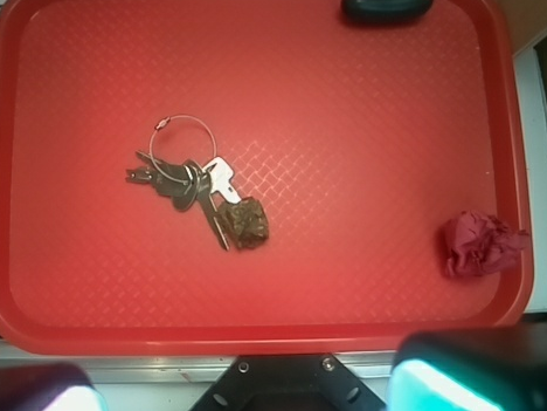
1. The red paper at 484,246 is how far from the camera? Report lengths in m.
0.254 meters.
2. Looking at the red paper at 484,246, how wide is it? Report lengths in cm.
I'd put it at 5.2 centimeters.
